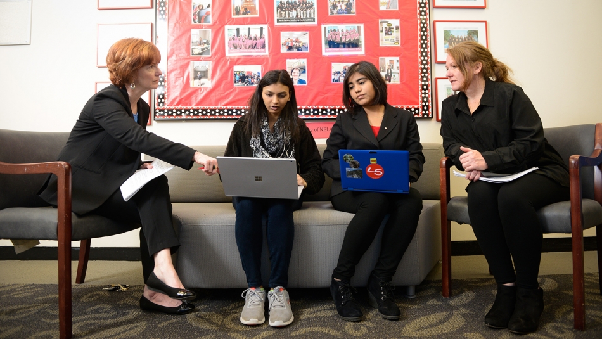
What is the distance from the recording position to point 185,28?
2473mm

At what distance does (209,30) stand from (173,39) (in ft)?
0.77

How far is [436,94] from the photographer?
2506 millimetres

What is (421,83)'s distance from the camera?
98.0 inches

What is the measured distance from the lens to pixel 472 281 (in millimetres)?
1919

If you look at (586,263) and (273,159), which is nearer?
(273,159)

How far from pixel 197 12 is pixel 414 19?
1387 millimetres

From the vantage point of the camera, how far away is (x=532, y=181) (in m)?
1.45

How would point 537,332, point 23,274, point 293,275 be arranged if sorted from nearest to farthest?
point 537,332, point 293,275, point 23,274

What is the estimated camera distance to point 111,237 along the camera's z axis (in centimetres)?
254

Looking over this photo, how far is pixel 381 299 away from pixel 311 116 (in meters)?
1.33

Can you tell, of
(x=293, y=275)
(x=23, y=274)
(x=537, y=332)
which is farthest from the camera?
(x=23, y=274)

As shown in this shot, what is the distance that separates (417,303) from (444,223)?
1.20 feet

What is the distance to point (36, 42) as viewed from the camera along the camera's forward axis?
99.3 inches

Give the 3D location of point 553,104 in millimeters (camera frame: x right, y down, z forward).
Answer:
(1654, -423, 2545)

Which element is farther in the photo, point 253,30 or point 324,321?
point 253,30

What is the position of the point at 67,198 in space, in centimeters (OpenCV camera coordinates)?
(-78, 10, 129)

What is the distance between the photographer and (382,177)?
1.51 metres

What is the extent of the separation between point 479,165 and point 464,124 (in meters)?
0.27

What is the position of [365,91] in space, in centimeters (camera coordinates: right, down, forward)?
(30, -36, 181)

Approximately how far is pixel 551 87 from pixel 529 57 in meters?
0.24

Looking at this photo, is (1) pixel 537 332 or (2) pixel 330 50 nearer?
(1) pixel 537 332

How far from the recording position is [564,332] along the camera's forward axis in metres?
1.28
